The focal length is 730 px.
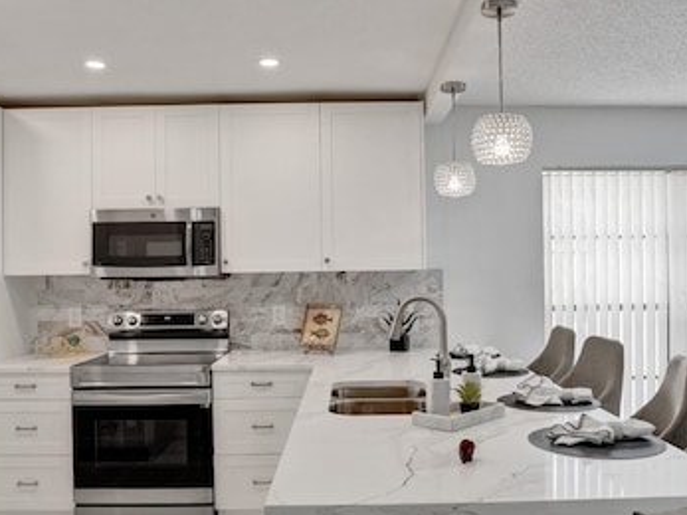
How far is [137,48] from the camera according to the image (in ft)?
11.3

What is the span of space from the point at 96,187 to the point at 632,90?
10.6ft

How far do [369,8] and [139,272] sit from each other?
2187 mm

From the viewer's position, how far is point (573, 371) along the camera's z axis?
346 centimetres

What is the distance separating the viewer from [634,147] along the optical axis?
190 inches

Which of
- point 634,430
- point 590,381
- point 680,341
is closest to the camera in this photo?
point 634,430

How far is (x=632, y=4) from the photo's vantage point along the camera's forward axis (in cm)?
292

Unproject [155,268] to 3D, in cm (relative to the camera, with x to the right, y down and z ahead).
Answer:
(-110, 7, 432)

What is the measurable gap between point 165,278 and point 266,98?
4.12 feet

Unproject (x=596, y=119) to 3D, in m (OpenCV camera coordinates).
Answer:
(1.68, -0.91, 4.83)

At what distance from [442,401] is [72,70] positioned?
2666 millimetres

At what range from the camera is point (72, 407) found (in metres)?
4.04

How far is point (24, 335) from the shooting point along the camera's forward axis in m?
4.64

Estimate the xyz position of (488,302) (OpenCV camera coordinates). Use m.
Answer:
(0.95, 0.29, 4.79)

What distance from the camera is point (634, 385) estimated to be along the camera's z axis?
15.7 ft

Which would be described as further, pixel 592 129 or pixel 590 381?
pixel 592 129

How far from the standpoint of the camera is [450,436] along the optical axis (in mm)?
2198

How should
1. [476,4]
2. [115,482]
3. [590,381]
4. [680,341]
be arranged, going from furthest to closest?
[680,341] → [115,482] → [590,381] → [476,4]

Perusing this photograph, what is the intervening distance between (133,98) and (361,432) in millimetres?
2977

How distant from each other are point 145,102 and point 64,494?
2.34 meters

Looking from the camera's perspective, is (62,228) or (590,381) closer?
(590,381)

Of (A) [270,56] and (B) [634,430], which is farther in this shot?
(A) [270,56]

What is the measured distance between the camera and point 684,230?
4802mm
